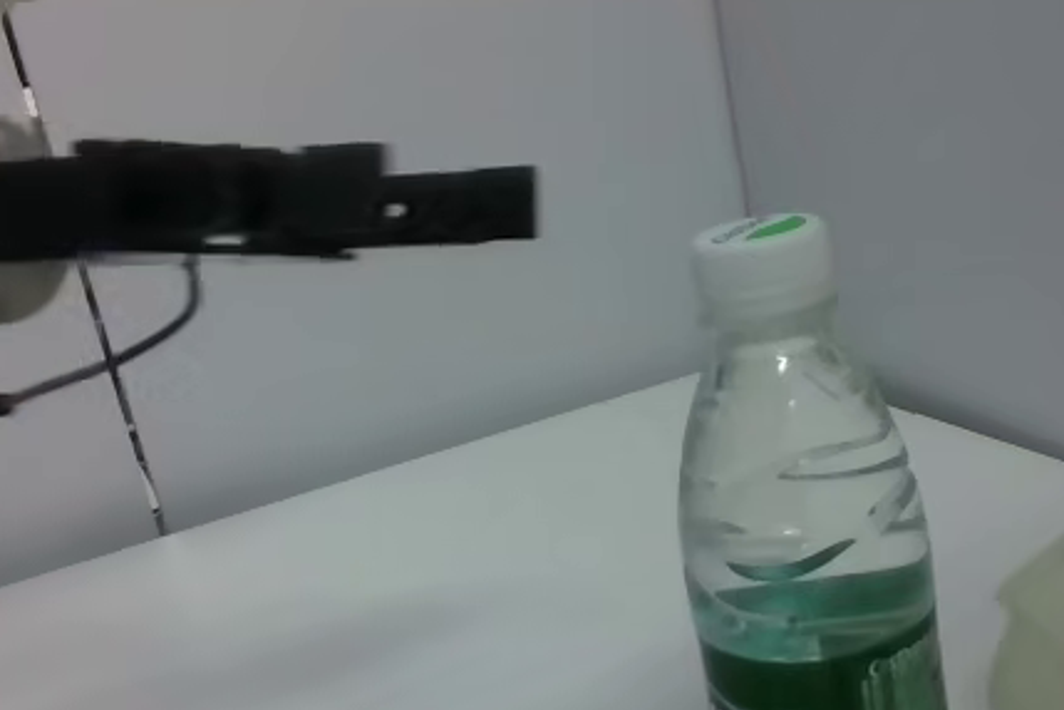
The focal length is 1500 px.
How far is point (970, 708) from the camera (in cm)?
47.2
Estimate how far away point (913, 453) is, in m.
0.694
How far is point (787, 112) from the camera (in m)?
0.808
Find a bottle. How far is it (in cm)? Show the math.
Position in the image: (804, 527)
Endpoints: (690, 594), (932, 566)
Span in pixels = √((932 − 690)² + (594 − 566)²) = 244 px
True span ≈ 5.7 cm
Distance = focal length × true span / span in pixels = 1500 × 5.7 / 244 = 35.0 cm
